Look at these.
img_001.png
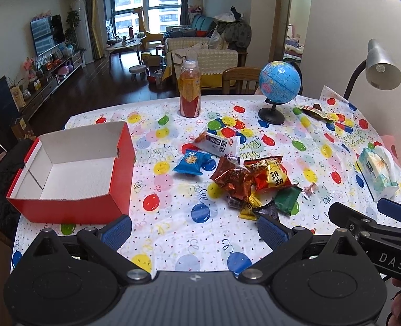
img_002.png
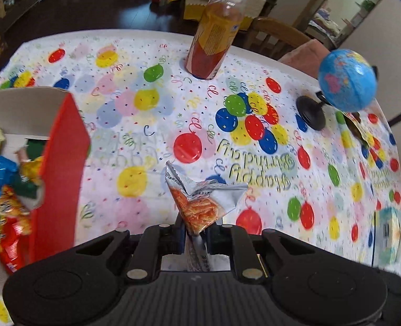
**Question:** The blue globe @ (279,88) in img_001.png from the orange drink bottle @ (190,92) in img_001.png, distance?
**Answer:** 267 mm.

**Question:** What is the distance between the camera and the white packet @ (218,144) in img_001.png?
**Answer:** 481 mm.

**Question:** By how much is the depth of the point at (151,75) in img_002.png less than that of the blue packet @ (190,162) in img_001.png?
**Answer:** 113 mm.

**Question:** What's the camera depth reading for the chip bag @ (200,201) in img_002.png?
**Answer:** 134 mm.

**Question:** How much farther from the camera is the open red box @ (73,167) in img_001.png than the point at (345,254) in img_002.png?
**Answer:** 161 mm.

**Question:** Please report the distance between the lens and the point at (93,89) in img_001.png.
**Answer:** 2547 mm.

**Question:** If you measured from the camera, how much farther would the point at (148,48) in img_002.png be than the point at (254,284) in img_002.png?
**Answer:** 297 mm.

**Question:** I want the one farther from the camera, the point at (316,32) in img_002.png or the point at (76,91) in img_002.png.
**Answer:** The point at (316,32) in img_002.png.

